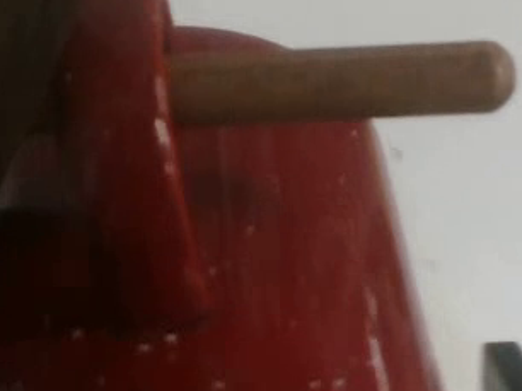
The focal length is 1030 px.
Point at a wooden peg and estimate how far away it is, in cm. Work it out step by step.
Position in the image: (353, 82)
Opposite edges: (169, 89), (515, 75)
Apparent span = sqrt((515 - 169)**2 + (89 - 75)**2) = 346 px
True span ~ 4.3 cm
Depth = focal length * true span / apparent span = 1030 * 4.3 / 346 = 12.8 cm
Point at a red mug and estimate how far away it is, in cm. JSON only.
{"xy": [219, 335], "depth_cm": 12.8}
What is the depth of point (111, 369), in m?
0.13
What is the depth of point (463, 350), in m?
0.34
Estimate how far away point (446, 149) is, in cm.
39.1
